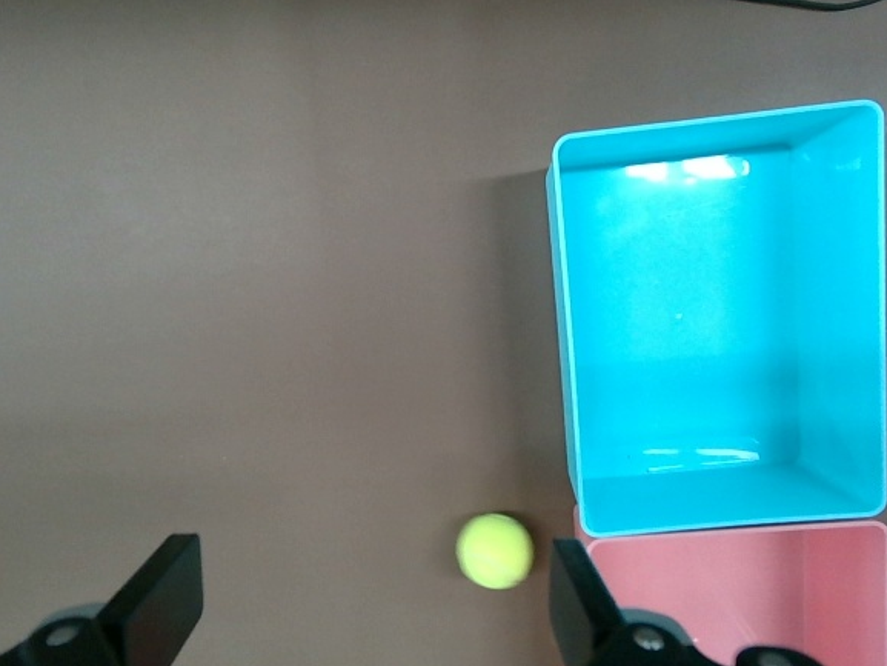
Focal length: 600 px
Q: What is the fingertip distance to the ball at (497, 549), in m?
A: 0.414
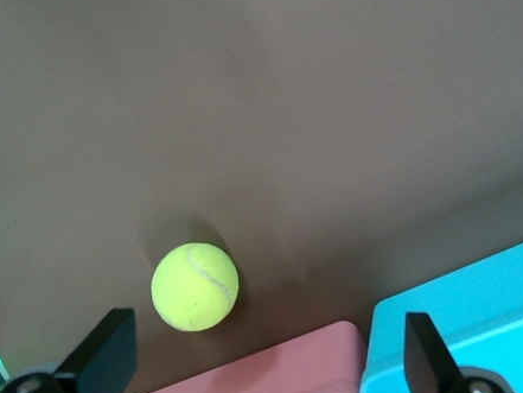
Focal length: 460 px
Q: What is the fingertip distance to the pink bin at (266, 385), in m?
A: 0.205
